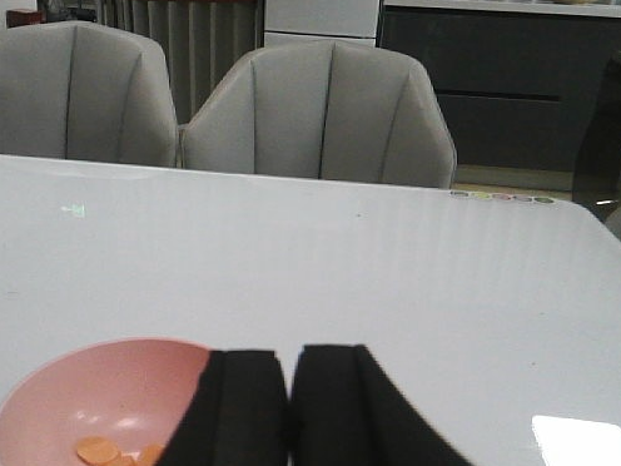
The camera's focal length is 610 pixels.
30 cm: is the bowl at (66, 410) farther than that from the camera? Answer yes or no.

Yes

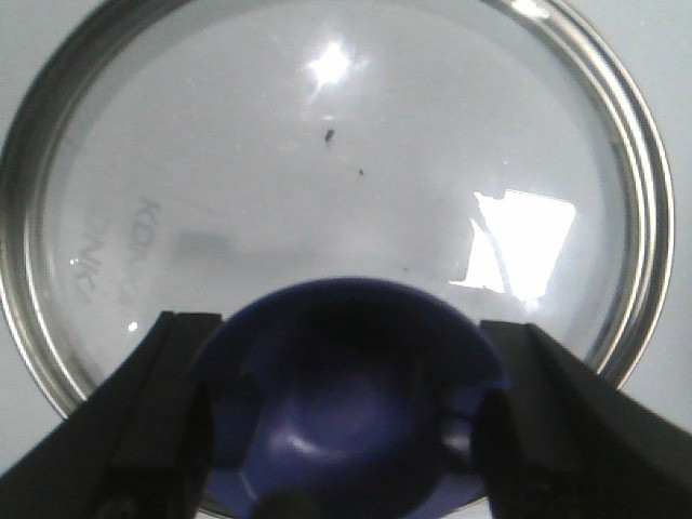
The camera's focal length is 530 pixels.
4 cm: is the spot at pixel (261, 500) farther than that from the camera? Answer yes or no.

Yes

